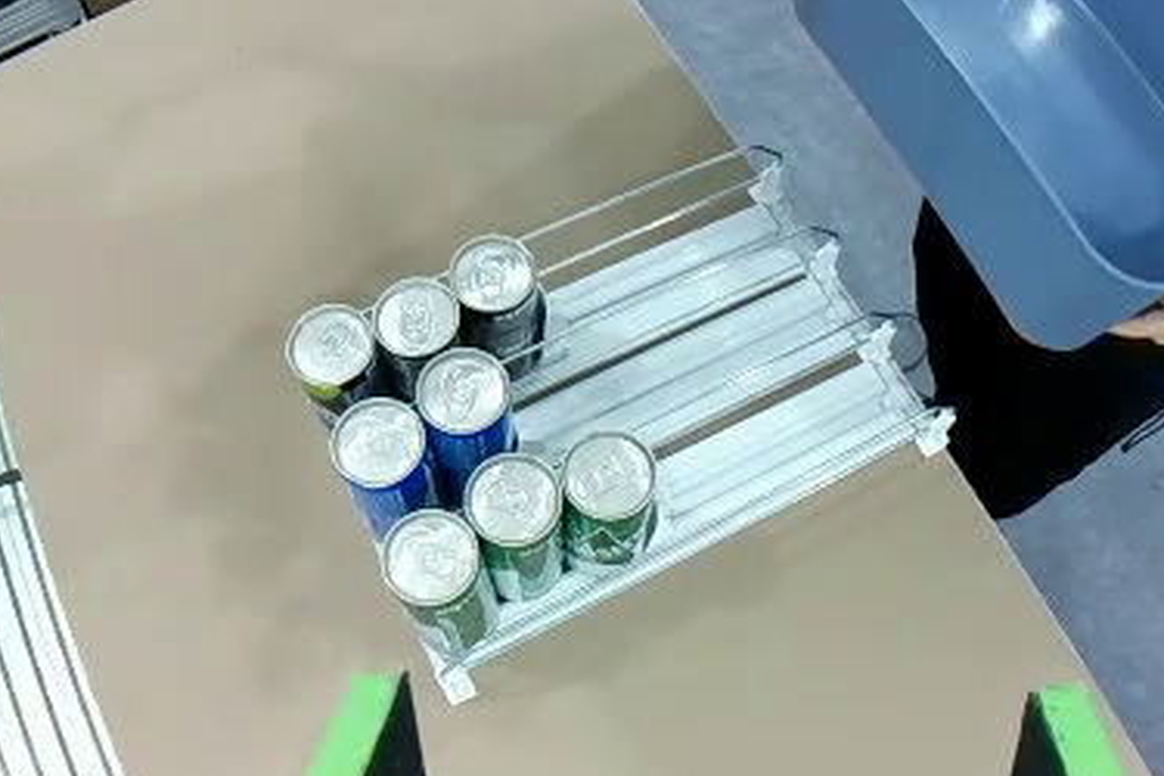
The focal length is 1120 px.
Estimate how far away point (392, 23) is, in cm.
88.0
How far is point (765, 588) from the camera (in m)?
0.718
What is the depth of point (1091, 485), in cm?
178.5
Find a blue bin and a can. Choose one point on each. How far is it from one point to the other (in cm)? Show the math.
Blue bin: at (1075, 91), depth: about 62.2 cm
Can: at (516, 491), depth: about 58.2 cm
Offset across the image: about 39.5 cm
Depth offset = 62.2 - 58.2 = 4.0 cm
Straight-line distance = sqrt(offset across the image^2 + depth offset^2) = sqrt(39.5^2 + 4.0^2) = 39.7 cm
